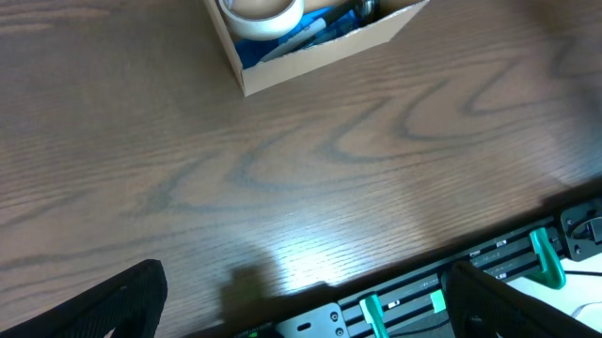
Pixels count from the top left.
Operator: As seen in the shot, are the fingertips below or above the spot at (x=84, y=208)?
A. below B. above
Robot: A
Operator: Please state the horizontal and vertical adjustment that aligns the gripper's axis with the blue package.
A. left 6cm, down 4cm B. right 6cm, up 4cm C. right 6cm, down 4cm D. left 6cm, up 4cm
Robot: D
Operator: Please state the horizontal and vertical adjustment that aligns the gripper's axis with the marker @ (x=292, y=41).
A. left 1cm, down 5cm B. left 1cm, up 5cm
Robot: B
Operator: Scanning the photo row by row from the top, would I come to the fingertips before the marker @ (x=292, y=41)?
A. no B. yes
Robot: A
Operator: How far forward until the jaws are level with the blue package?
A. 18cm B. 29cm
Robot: B
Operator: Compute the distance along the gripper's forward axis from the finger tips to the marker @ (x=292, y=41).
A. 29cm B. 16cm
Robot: A
